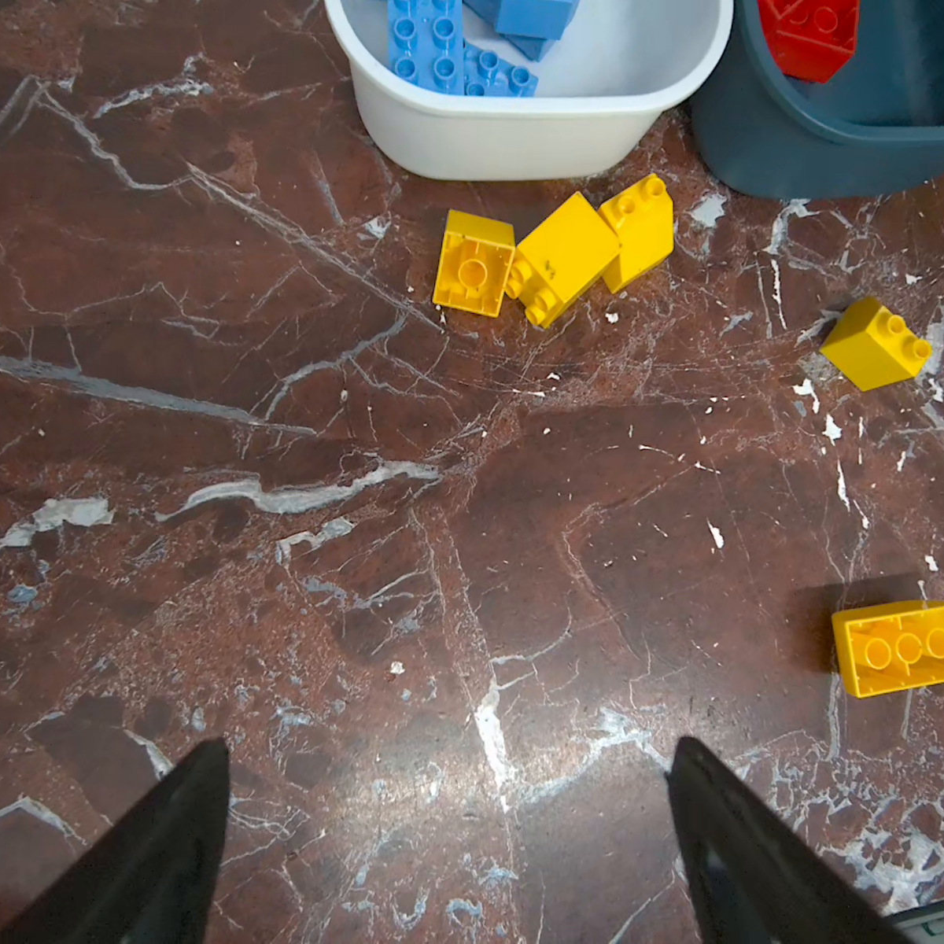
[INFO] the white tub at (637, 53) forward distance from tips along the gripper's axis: 0.257 meters
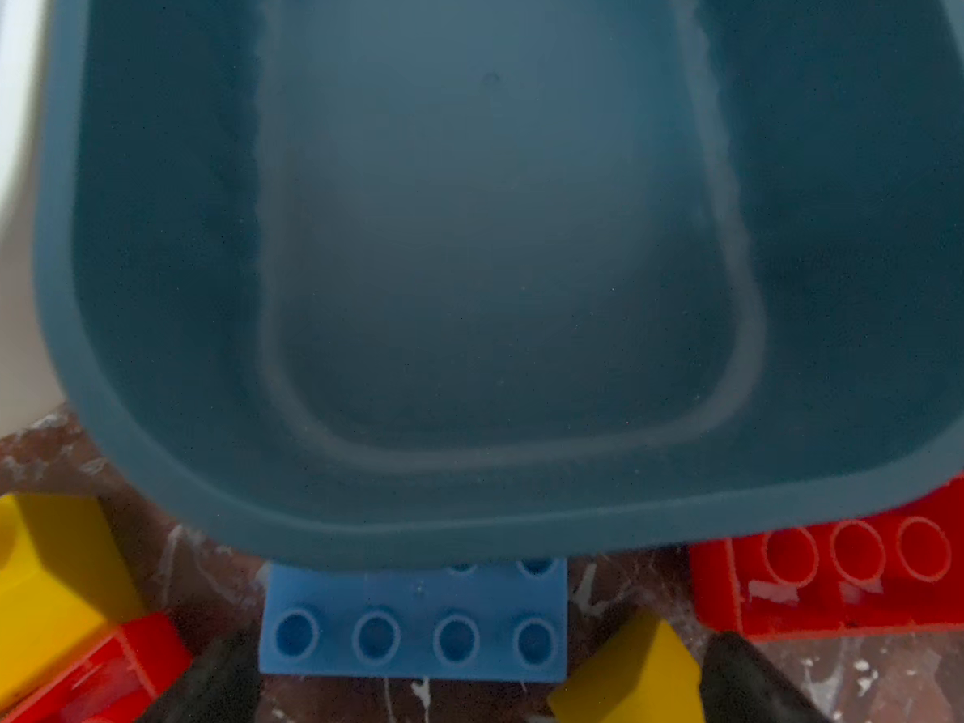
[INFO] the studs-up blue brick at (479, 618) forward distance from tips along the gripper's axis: 0.017 meters
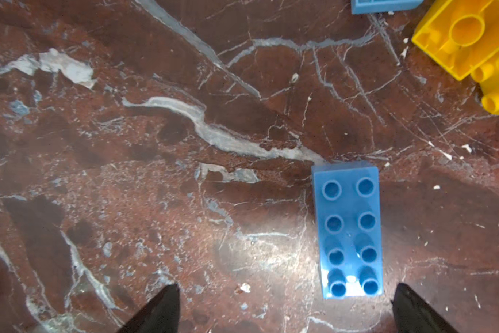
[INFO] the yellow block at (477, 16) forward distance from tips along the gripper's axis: 0.056 meters
